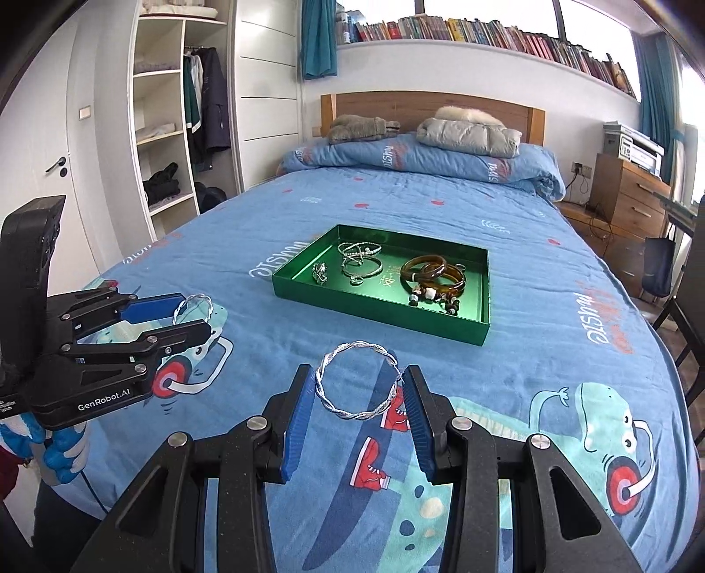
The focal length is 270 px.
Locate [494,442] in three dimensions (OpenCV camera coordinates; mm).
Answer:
(38, 40, 62)

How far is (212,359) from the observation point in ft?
0.997

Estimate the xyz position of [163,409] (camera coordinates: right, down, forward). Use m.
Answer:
(-0.231, 0.128, 0.240)

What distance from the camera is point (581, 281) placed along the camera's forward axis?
423 mm

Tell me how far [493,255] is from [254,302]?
461 millimetres

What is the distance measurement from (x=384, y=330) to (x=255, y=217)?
1.914 feet

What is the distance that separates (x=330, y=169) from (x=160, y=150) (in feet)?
3.458

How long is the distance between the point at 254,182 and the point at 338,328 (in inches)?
63.10

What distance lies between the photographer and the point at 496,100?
1210mm

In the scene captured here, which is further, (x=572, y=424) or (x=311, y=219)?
(x=311, y=219)

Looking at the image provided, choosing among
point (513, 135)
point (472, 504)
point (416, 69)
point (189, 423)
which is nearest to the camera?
point (472, 504)

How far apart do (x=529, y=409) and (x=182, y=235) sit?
2.973ft

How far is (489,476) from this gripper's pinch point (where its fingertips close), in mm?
85

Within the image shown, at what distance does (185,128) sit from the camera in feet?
3.283

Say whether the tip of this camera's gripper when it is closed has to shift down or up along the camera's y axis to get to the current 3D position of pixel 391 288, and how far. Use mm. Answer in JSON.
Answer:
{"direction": "up", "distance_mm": 54}

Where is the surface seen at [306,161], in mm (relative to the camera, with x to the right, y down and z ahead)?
(-300, -793, 1384)

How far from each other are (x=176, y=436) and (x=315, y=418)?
7.63 inches

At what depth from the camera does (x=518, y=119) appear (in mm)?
1216

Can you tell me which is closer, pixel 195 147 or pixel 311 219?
pixel 311 219

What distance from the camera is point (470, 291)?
0.396 metres

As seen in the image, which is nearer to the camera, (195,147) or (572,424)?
(572,424)

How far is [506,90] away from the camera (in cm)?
116.3

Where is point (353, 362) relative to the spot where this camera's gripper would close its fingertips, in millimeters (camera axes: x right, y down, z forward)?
(-8, 31, 162)

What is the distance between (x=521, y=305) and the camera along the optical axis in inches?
14.41

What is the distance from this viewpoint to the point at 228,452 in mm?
60

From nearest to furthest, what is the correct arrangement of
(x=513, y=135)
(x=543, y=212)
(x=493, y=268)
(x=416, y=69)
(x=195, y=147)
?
(x=493, y=268) < (x=543, y=212) < (x=513, y=135) < (x=195, y=147) < (x=416, y=69)

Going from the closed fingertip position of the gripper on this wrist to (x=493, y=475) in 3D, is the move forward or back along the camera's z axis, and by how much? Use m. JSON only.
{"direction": "back", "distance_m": 0.079}
